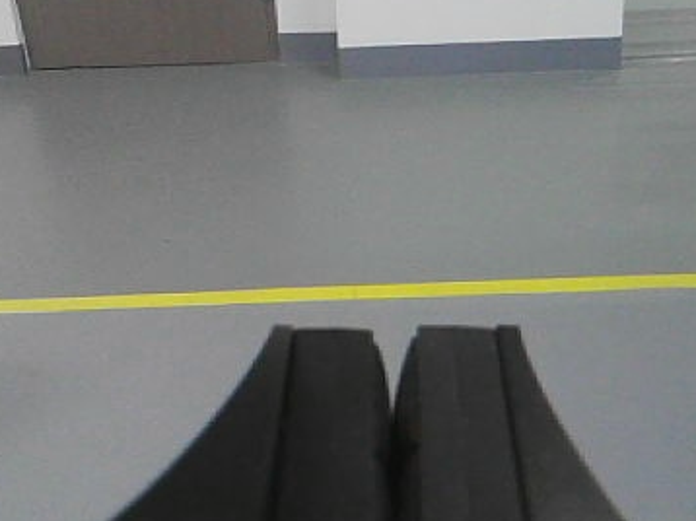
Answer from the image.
Q: From this vantage point, how far off is the grey floor at [383, 193]? Give it in feet. Tell me briefly.
A: The distance between the lens and the grey floor at [383, 193] is 7.8 feet.
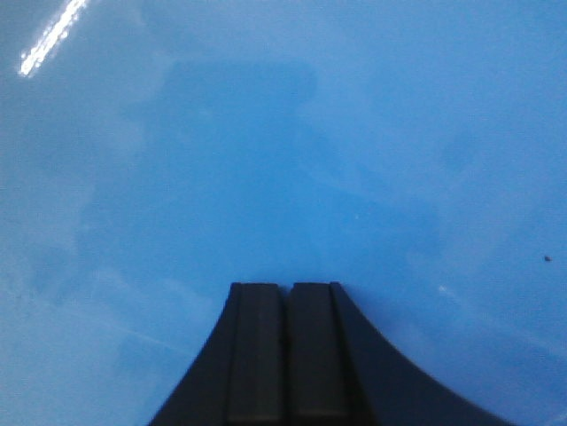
Q: From this vantage point, how far off is the glossy blue door panel at [283, 141]? Give it in feet. Tell me briefly.
A: The distance between the lens and the glossy blue door panel at [283, 141] is 0.4 feet.
